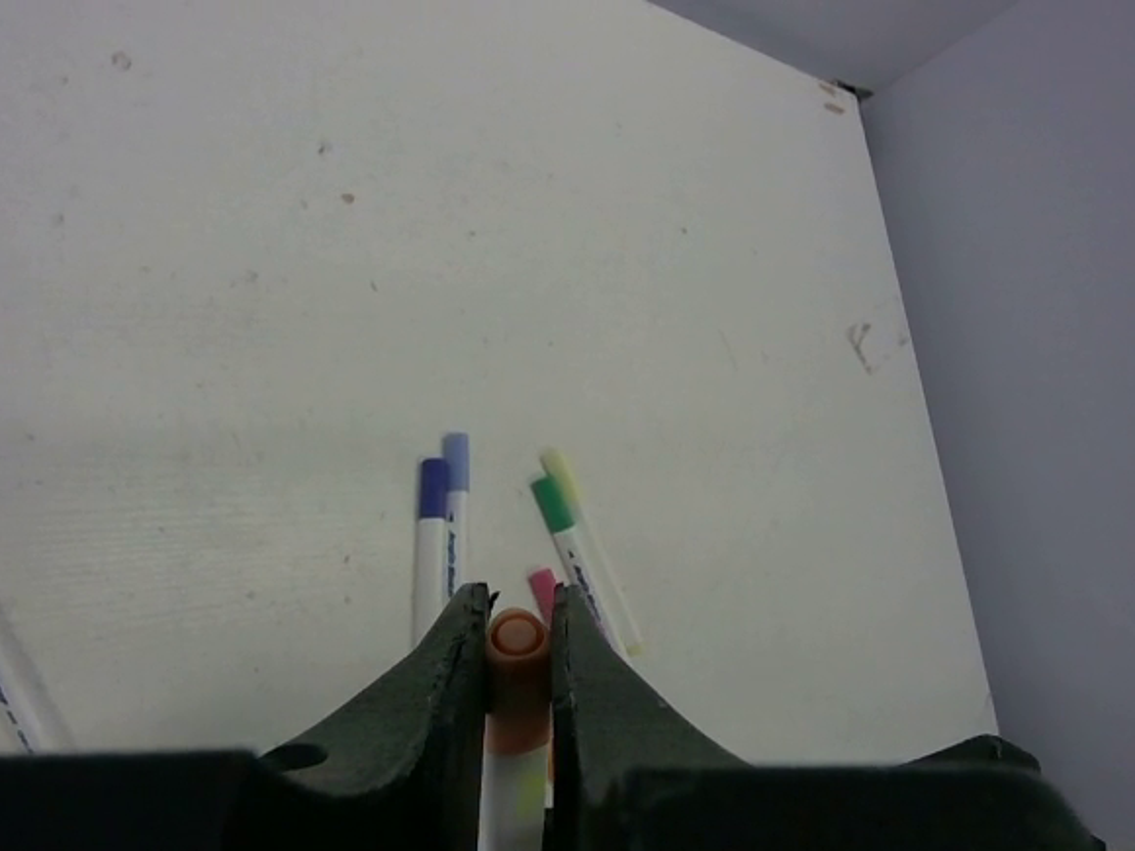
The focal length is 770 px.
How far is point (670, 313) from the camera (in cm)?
51.0
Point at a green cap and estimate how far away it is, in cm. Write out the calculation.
Position in the image: (556, 513)
Endpoints: (539, 479), (564, 530)
Size in pixels = sqrt((564 - 539)^2 + (530 - 479)^2) = 57 px
Physical size ≈ 3.1 cm
Depth = focal length * physical size / size in pixels = 770 * 3.1 / 57 = 41.9 cm
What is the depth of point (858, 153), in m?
0.717
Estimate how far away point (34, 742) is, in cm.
26.5
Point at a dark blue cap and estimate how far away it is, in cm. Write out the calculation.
Position in the image: (435, 478)
Endpoints: (431, 518), (434, 459)
Size in pixels = sqrt((434 - 431)^2 + (518 - 459)^2) = 59 px
Physical size ≈ 2.9 cm
Depth = focal length * physical size / size in pixels = 770 * 2.9 / 59 = 37.8 cm
